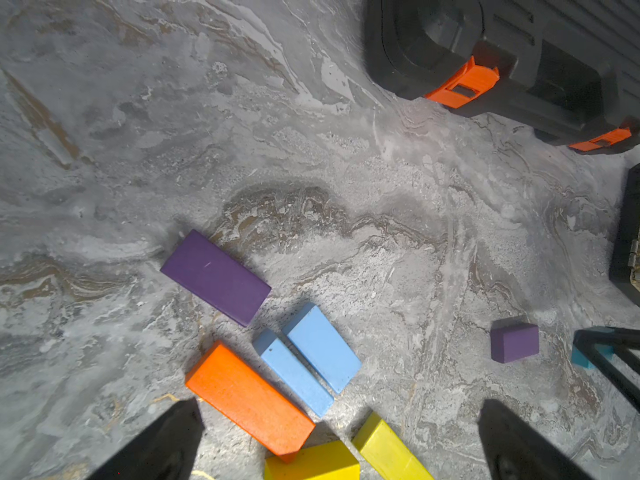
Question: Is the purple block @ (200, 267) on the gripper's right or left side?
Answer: left

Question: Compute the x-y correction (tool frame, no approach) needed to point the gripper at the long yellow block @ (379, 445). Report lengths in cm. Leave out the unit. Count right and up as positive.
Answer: 3.2, -14.5

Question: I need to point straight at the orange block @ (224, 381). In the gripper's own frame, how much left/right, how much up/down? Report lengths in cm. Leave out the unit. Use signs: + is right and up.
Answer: -7.1, -6.1

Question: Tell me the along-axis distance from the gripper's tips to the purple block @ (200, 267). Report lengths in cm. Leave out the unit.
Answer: 9.2

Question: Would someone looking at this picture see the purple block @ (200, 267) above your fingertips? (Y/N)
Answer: Y.

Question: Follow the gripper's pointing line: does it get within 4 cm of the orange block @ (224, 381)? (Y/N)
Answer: N.

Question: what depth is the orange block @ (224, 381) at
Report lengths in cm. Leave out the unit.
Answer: 18.2

